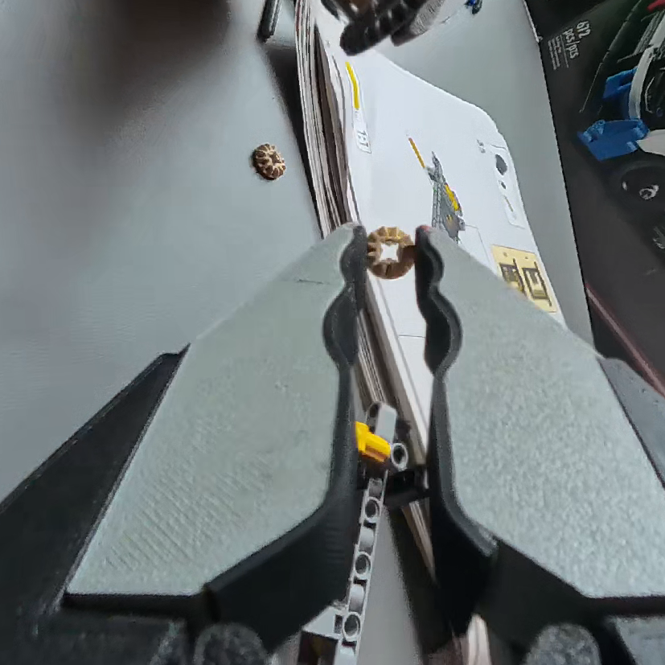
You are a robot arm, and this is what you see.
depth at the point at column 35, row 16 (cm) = 18.2
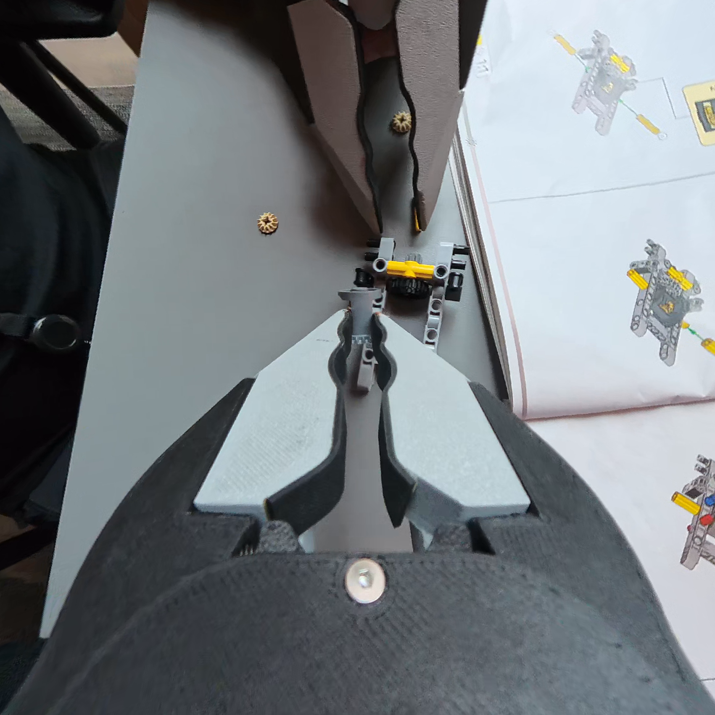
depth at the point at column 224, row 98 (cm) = 22.3
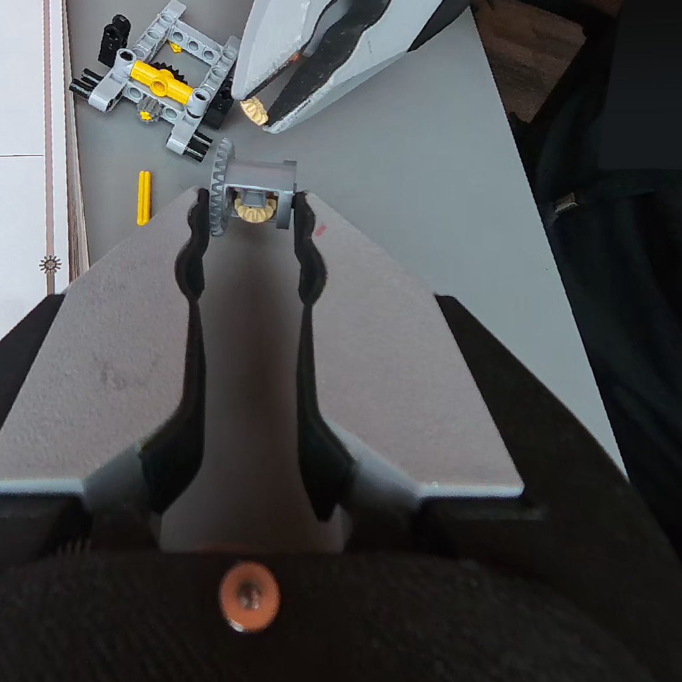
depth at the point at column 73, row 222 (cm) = 16.3
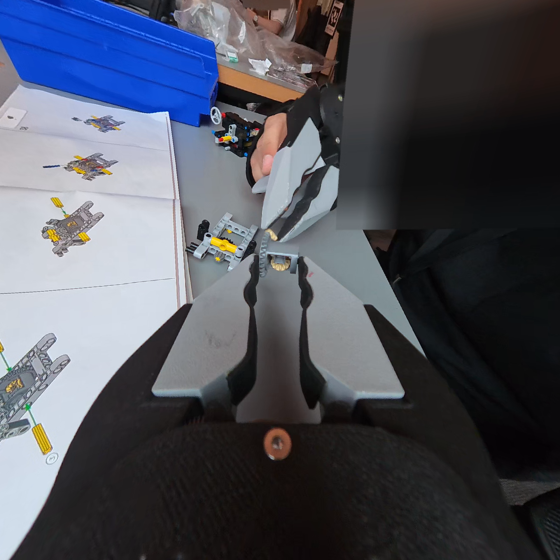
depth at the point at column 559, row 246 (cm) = 19.7
